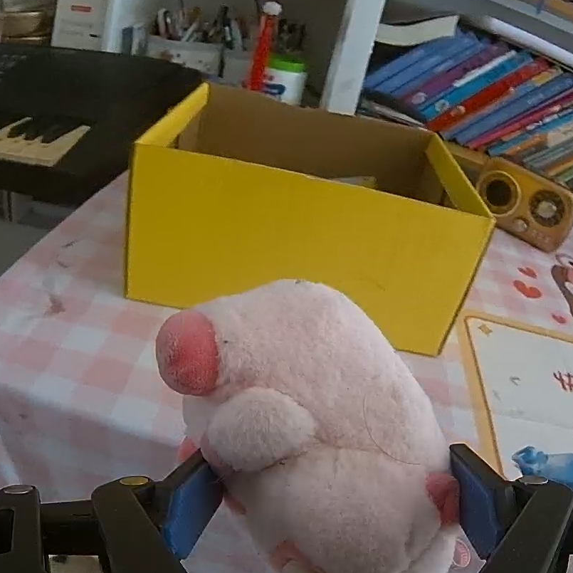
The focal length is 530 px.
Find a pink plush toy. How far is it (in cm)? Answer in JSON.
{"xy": [315, 425], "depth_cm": 12.7}
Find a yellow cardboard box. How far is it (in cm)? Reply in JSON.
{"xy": [235, 203], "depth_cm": 32.7}
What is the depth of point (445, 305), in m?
0.378
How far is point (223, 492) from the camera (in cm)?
13.1
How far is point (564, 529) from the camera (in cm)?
8.1
